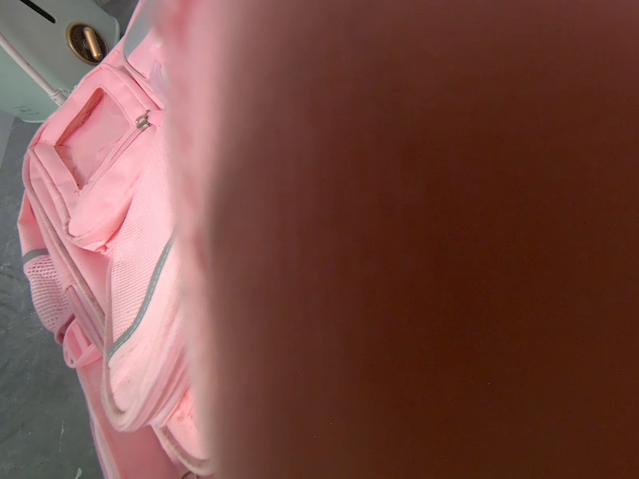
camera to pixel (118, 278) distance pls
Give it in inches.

Around 6.9 inches

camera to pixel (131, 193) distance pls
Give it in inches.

Around 7.3 inches

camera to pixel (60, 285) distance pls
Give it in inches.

Around 7.5 inches

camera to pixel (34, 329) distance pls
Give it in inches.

Around 11.6 inches

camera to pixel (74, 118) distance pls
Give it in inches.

Around 8.5 inches

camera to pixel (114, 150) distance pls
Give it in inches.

Around 8.0 inches

